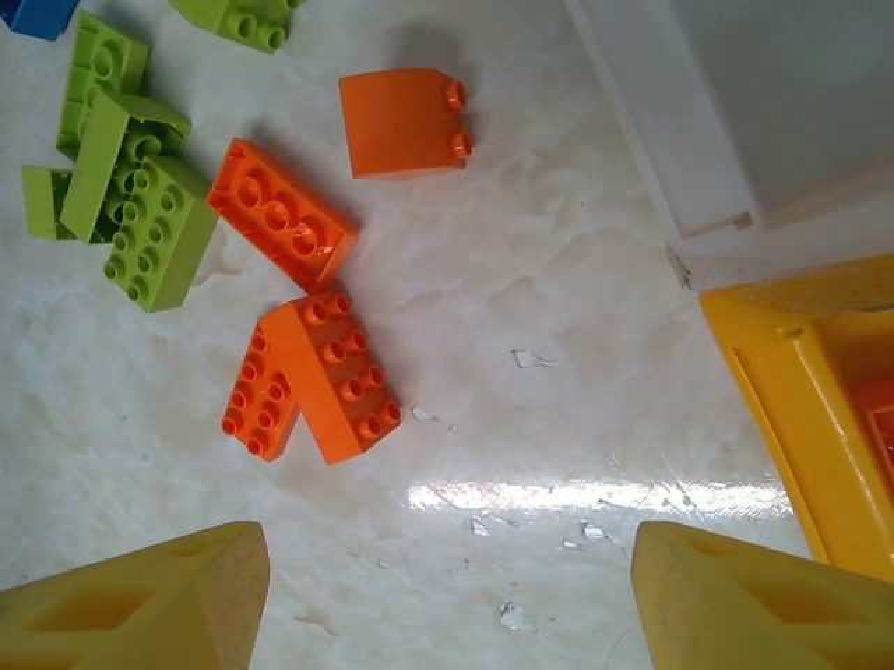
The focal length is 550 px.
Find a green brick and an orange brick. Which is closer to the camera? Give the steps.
Green brick: pixel (159, 243), depth ≈ 23.2 cm
Orange brick: pixel (405, 131), depth ≈ 17.8 cm
Depths: 17.8 < 23.2
Closer: orange brick
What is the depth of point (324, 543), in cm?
26.8
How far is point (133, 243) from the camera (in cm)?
24.1
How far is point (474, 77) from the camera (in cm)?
19.1
